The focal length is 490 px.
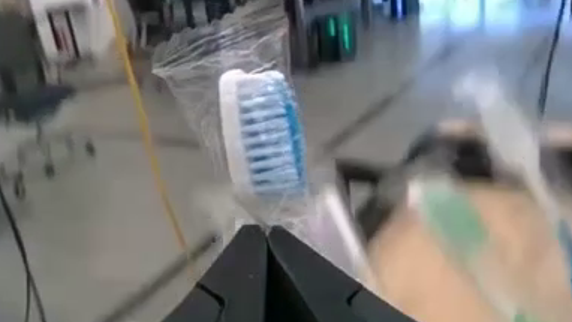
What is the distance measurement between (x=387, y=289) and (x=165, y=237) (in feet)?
6.282

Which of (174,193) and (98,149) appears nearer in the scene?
(174,193)

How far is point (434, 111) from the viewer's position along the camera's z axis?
321.3 cm

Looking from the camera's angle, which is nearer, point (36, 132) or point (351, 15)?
point (36, 132)

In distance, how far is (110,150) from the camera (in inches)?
133.68

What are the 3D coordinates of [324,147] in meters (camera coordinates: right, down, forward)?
(0.211, -0.078, 2.893)

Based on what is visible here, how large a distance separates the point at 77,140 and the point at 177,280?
7.081ft

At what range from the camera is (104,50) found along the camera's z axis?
5.056 meters

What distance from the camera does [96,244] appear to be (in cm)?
215.6

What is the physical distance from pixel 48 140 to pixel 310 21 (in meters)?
2.637

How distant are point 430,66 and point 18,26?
318.0 cm

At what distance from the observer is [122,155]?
10.700ft

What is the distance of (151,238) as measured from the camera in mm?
2164

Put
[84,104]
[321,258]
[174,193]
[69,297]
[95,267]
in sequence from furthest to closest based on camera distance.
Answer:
[84,104], [174,193], [95,267], [69,297], [321,258]

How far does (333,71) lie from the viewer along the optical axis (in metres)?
4.545

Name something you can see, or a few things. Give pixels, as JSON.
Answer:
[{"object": "wrapped toothbrush", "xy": [265, 129]}]

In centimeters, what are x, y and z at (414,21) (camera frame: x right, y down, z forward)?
(137.3, -152.3, 553.5)

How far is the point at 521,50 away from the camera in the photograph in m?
4.334
